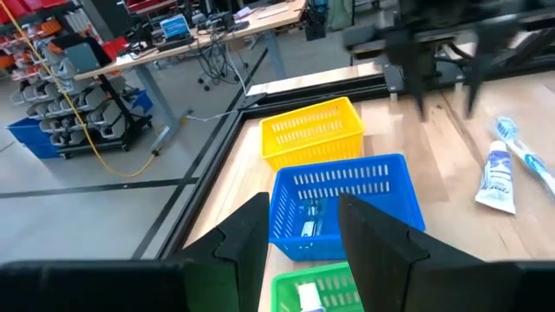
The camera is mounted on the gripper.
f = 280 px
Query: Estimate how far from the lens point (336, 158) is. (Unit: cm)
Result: About 41.0 cm
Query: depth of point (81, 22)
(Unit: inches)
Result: About 84.5 in
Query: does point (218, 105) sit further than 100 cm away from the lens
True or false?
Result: True
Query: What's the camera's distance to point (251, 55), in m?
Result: About 3.987 m
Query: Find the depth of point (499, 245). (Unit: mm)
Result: About 270 mm
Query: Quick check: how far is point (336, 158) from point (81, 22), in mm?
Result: About 2599 mm
